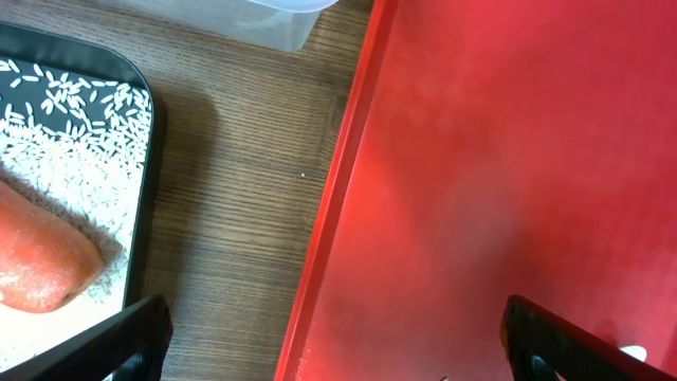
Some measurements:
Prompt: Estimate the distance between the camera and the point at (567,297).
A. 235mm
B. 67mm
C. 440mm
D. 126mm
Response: A

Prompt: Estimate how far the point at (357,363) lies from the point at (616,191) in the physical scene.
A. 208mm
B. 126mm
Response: A

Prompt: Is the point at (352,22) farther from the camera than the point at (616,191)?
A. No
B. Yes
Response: A

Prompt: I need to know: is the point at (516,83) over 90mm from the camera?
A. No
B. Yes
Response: B

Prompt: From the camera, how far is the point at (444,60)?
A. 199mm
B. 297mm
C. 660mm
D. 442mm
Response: A

